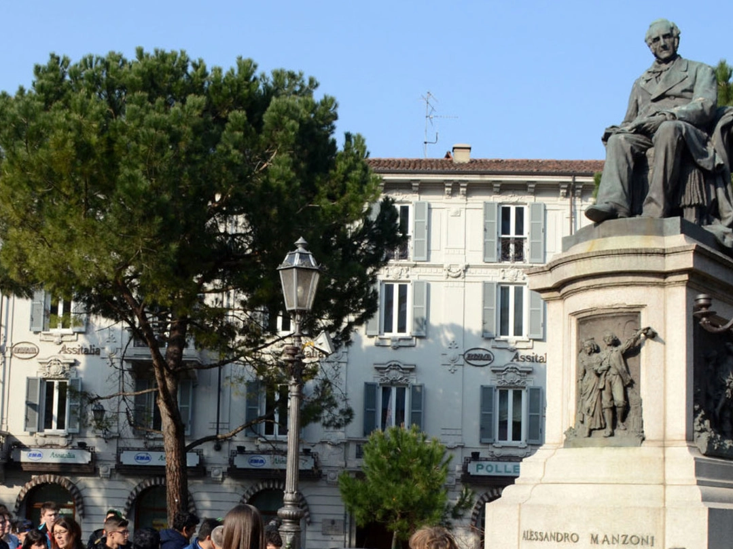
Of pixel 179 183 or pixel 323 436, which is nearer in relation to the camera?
pixel 179 183

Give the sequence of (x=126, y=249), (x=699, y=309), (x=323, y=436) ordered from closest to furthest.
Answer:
1. (x=699, y=309)
2. (x=126, y=249)
3. (x=323, y=436)

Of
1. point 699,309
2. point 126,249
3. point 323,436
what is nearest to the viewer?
point 699,309

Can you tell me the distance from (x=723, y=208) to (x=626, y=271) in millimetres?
1452

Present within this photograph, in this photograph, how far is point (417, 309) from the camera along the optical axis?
37422 mm

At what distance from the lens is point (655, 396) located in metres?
10.1

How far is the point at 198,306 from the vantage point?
938 inches

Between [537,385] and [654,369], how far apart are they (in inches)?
1060

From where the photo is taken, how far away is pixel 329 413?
2832 centimetres

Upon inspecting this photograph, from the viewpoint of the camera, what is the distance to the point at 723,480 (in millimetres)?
10019

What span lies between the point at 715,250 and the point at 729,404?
48.2 inches

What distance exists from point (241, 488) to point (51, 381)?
6231 mm

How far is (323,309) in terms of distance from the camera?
81.0 feet

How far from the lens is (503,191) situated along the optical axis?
3779cm

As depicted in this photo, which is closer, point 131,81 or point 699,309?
point 699,309

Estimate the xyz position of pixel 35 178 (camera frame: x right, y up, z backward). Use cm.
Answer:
(-558, 161, -2235)

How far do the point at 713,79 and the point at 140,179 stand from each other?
11986mm

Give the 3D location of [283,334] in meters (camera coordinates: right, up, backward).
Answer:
(-2.13, -1.55, -34.17)

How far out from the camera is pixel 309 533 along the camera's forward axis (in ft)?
122

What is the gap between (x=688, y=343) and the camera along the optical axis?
10.1m

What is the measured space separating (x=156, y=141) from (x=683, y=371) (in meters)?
13.5

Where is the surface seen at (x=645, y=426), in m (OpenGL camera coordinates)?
(2.11, -1.16, -10.12)

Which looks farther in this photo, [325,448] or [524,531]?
[325,448]
